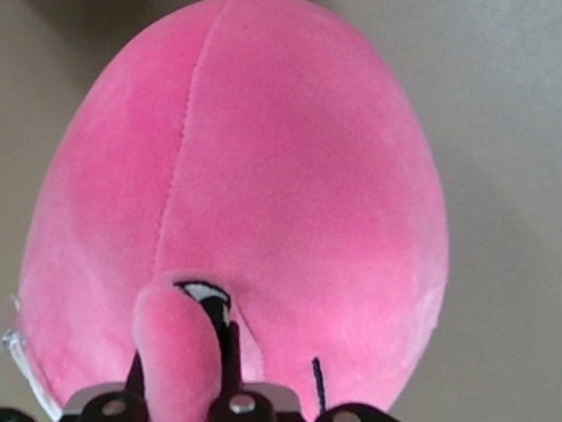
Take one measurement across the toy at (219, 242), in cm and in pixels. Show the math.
True size ~ 14.0 cm
Opposite edges: (26, 346), (422, 134)
Size in pixels = sqrt((422 - 26)**2 + (346 - 134)**2) = 449 px
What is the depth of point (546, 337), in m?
0.441
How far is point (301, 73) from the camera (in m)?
0.192
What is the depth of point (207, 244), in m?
0.159
